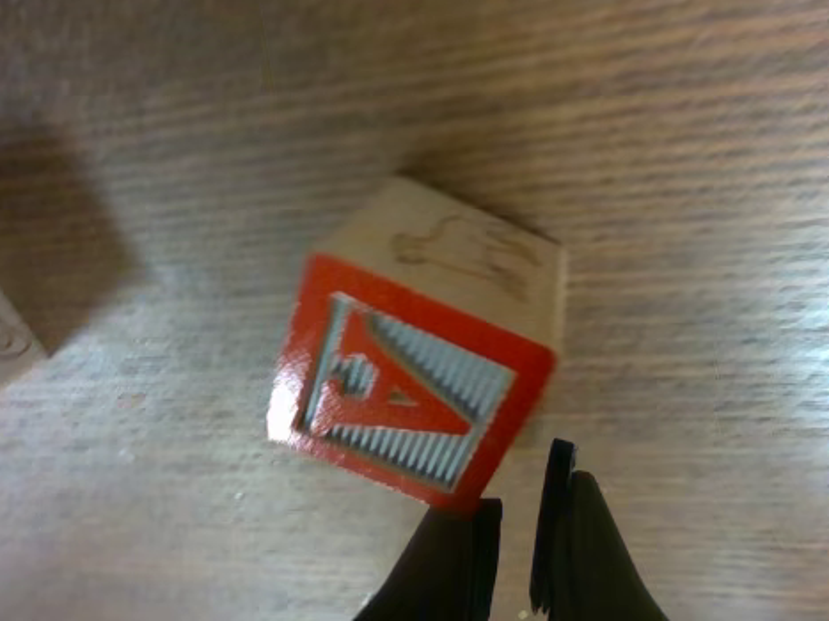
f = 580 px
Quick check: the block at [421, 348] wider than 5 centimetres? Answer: No.
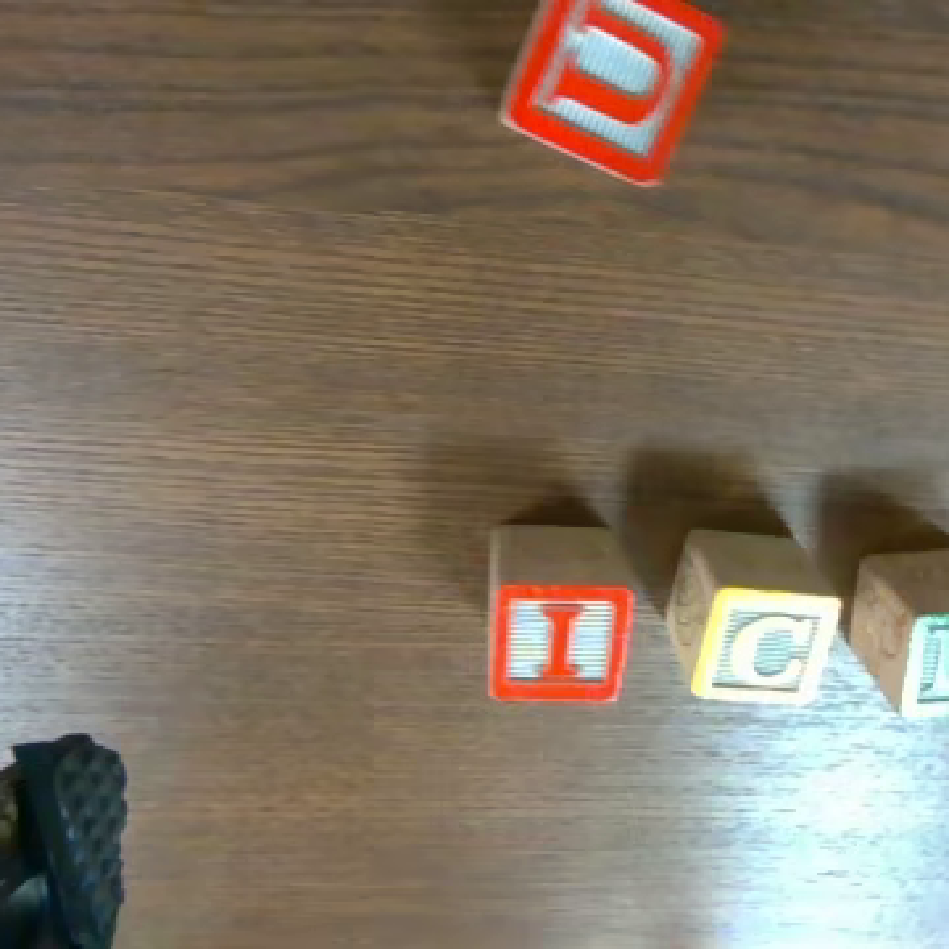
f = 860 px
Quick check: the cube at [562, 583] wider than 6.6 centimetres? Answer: No.
